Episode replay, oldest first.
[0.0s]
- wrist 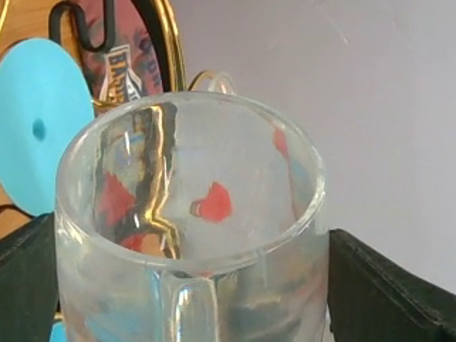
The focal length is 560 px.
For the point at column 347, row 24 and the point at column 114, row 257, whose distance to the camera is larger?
The point at column 347, row 24.
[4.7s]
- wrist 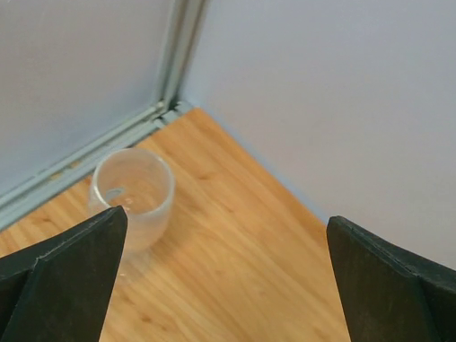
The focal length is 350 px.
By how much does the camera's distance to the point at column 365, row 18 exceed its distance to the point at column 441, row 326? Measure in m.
About 0.265 metres.
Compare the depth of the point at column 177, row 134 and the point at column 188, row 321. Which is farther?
The point at column 177, row 134.
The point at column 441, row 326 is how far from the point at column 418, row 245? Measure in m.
About 0.420 metres.
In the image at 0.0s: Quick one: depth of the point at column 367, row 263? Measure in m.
About 0.107 metres.
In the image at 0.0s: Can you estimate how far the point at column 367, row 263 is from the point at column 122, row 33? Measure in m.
About 0.747 metres.
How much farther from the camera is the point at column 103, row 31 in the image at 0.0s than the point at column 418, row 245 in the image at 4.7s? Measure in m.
0.311 metres.
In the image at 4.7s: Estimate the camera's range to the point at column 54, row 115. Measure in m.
About 0.407 metres.
